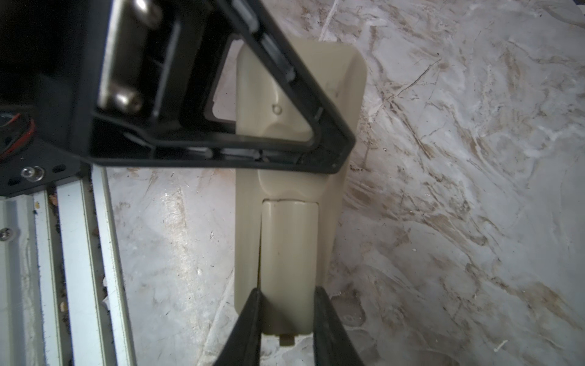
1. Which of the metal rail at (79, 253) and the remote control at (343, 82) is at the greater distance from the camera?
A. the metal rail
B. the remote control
A
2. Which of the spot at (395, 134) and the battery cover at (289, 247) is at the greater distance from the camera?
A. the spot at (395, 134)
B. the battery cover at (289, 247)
A
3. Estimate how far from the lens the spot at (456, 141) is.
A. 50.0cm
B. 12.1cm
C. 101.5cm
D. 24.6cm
D
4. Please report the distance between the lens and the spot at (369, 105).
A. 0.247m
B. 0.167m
A
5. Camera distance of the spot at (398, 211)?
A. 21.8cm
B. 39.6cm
A
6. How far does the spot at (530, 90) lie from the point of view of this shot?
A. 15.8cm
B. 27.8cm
B
